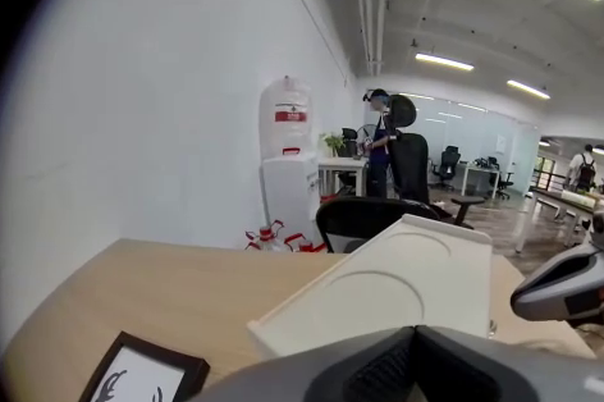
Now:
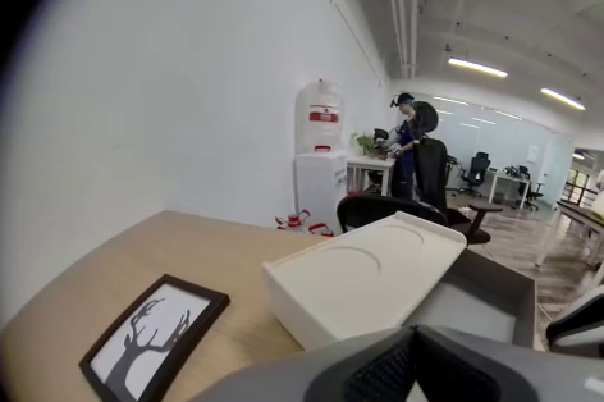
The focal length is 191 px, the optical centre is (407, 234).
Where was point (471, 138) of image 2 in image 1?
[439, 133]
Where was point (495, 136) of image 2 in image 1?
[463, 129]
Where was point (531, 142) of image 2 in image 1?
[499, 133]
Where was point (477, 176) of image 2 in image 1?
[449, 169]
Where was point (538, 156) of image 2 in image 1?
[506, 147]
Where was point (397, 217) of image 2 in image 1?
[405, 221]
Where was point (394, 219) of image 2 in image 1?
[403, 225]
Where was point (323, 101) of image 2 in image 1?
[289, 99]
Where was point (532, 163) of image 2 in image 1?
[501, 153]
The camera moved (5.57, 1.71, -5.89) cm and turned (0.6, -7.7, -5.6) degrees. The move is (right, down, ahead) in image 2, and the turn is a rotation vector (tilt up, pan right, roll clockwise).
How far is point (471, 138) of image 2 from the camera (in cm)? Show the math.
In image 1: (439, 133)
Lens distortion: too large to triangulate
Depth ~ 429.4 cm
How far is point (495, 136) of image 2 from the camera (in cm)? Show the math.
In image 1: (463, 129)
Lens distortion: too large to triangulate
Depth ~ 424.2 cm
